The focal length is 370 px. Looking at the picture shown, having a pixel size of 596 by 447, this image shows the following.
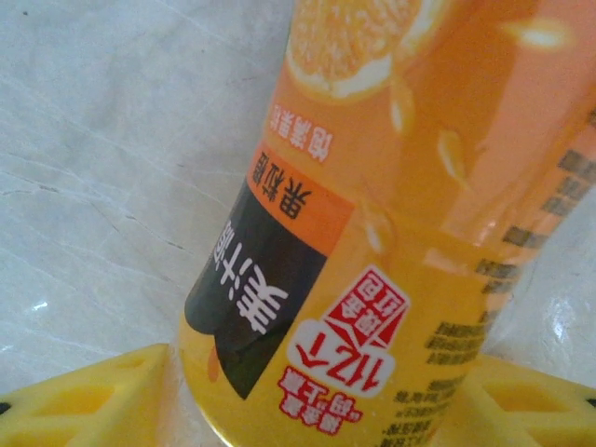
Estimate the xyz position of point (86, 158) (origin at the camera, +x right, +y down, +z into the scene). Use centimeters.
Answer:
(-5.8, -1.8, 10.1)

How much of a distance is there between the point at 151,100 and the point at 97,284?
2.42 inches

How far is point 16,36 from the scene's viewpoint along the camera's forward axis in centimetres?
8.9

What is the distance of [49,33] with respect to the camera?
8.9 cm

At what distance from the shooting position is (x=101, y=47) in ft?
0.30

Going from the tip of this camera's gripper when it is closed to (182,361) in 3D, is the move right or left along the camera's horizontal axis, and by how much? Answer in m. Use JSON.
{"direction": "left", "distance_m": 0.022}

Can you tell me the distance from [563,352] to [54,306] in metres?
0.18

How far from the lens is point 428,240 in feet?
0.16

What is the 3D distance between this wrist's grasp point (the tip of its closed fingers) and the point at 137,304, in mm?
59

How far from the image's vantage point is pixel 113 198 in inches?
4.16

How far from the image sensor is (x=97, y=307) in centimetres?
12.0

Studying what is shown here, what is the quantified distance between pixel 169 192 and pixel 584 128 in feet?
0.31

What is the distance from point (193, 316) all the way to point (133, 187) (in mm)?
53

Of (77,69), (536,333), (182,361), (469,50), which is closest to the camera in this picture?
(469,50)

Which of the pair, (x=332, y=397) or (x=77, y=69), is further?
(x=77, y=69)

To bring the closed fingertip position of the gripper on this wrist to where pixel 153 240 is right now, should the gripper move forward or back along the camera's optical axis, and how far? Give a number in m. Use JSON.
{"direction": "forward", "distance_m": 0.018}

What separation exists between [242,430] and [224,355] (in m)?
0.01

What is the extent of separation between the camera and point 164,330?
4.85 inches

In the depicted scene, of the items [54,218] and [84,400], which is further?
[54,218]

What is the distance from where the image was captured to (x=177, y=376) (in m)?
0.09

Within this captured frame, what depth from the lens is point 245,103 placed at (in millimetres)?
97

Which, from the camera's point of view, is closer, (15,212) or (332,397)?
(332,397)

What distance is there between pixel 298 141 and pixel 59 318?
0.11 metres

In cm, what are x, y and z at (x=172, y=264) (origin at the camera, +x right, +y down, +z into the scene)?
(-3.7, 1.3, 11.4)

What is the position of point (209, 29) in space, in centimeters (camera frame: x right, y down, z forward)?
(-2.1, -4.8, 9.0)

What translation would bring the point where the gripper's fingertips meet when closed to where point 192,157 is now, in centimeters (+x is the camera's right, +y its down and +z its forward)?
(-2.9, -5.4, 0.9)

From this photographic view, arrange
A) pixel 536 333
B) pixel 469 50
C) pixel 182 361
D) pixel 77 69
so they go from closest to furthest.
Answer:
1. pixel 469 50
2. pixel 182 361
3. pixel 77 69
4. pixel 536 333
